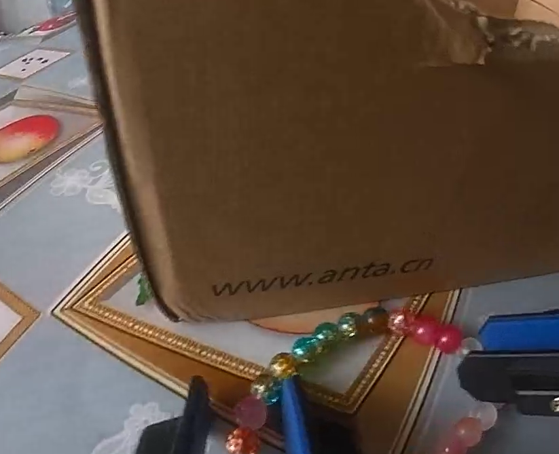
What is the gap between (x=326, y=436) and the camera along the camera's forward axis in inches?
3.52

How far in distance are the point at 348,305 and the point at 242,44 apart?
108 millimetres

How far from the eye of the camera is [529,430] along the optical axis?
12.2 centimetres

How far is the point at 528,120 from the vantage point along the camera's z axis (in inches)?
3.97

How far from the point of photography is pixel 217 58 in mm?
77

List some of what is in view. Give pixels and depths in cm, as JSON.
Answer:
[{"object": "torn-edged cardboard box", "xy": [375, 121], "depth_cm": 9.6}]

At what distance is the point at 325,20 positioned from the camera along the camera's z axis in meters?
0.075

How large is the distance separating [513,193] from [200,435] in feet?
0.396

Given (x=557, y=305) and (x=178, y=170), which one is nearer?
(x=178, y=170)

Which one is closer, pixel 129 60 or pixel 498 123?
pixel 129 60

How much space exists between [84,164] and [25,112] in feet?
0.326

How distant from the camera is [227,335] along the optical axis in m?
0.145

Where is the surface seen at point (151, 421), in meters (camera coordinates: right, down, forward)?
(-0.041, 0.062, 0.119)

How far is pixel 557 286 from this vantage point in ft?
0.565

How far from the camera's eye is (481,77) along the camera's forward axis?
0.292ft

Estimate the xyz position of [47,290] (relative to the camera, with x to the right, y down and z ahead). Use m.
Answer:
(-0.096, 0.024, 0.152)
